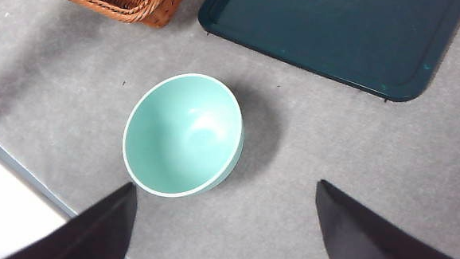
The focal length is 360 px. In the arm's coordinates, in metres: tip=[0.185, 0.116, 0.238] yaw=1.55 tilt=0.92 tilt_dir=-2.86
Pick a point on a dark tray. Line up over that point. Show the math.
Dark tray: at (339, 5)
Where the gripper would land: (318, 258)
Gap right in the image: about 0.052 m
Gap up in the image: about 0.248 m
Image right, in the arm's axes = (cos(yaw), sin(yaw)) = (cos(1.55), sin(1.55)) = (0.021, 1.000)
Image up, in the arm's axes = (-sin(yaw), cos(yaw)) = (-1.000, 0.021)
Move = gap right * image right + gap up * image up = 0.052 * (0.021, 1.000) + 0.248 * (-1.000, 0.021) = (-0.247, 0.057) m
Target = tip + move = (0.185, 0.116) + (-0.247, 0.057) = (-0.062, 0.173) m
Length of the move = sqrt((-0.247)^2 + 0.057^2) = 0.253 m
Lined up before moving (within 0.02 m)? 0.253 >= 0.02, so no
